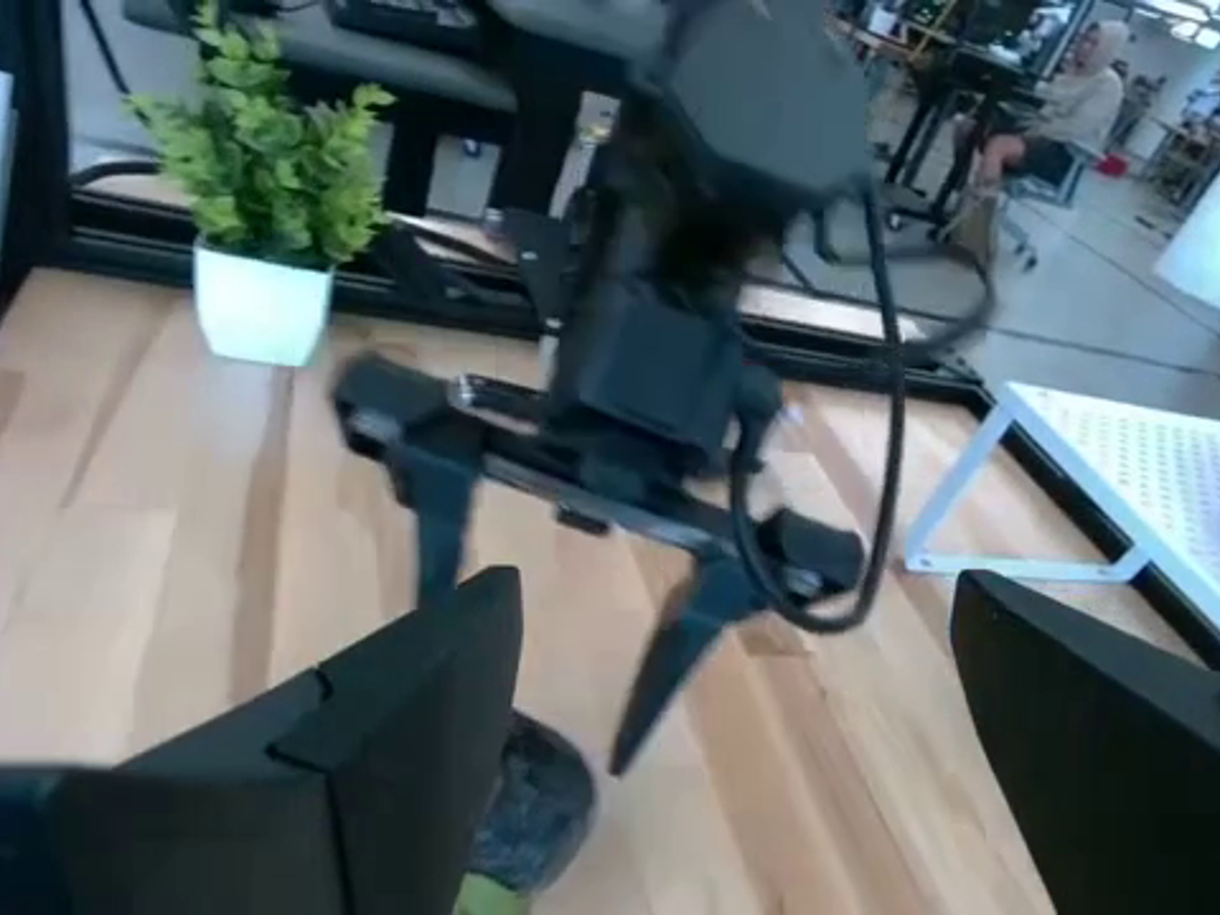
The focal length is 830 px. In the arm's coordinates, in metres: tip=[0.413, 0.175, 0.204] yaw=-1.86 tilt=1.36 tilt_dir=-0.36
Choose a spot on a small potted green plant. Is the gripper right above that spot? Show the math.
Small potted green plant: pixel (265, 153)
Going straight down, the gripper lands: below the picture
Offset right in the picture ≈ -0.191 m
Offset up in the picture ≈ 0.338 m
Picture right, in the arm's axes = (cos(yaw), sin(yaw)) = (cos(-1.86), sin(-1.86)) = (-0.285, -0.958)
Picture up, in the arm's axes = (-sin(yaw), cos(yaw)) = (0.958, -0.285)
Move = offset right * picture right + offset up * picture up = -0.191 * (-0.285, -0.958) + 0.338 * (0.958, -0.285) = (0.378, 0.087) m
Goal = tip + move = (0.413, 0.175) + (0.378, 0.087) = (0.791, 0.262) m
Length of the move = sqrt(0.378^2 + 0.087^2) = 0.388 m
Lined up (within 0.02 m)? 0.388 >= 0.02, so no
